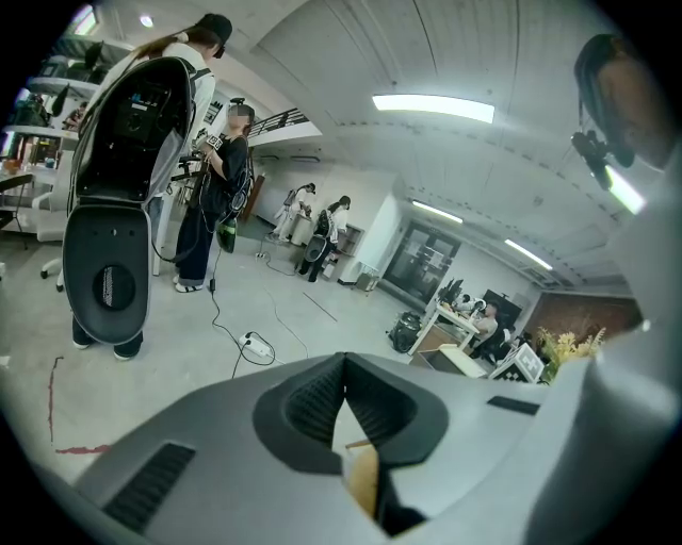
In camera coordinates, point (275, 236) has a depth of 3.63 m.
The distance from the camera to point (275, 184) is 4.88 m.
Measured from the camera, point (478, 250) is 3.65 m away.
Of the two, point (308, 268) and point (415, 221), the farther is point (415, 221).
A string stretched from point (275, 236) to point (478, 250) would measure 5.40 m.
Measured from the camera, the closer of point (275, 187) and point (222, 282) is point (222, 282).
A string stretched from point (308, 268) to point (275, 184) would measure 3.91 m.
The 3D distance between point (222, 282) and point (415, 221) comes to 5.19 m.
